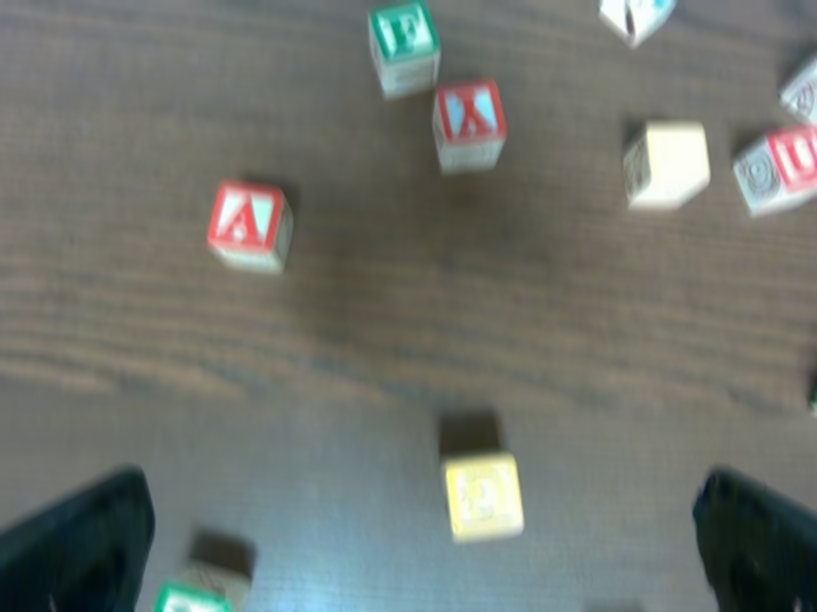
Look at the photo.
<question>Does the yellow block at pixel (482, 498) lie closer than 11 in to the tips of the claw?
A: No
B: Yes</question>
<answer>B</answer>
